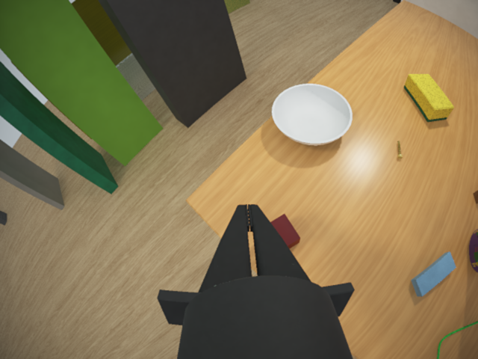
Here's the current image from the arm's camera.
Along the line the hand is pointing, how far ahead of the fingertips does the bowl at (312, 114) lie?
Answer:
~16.8 cm
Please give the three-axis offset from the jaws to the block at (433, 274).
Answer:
right 22.2 cm, then down 7.8 cm, then back 5.1 cm
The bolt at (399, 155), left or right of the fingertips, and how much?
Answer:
right 22.0 cm
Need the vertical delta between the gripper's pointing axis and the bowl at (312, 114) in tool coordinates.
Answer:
up 6.1 cm
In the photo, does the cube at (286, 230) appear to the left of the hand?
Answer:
no
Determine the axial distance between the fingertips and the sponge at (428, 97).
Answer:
~11.4 cm
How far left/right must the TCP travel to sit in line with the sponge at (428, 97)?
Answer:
right 30.4 cm
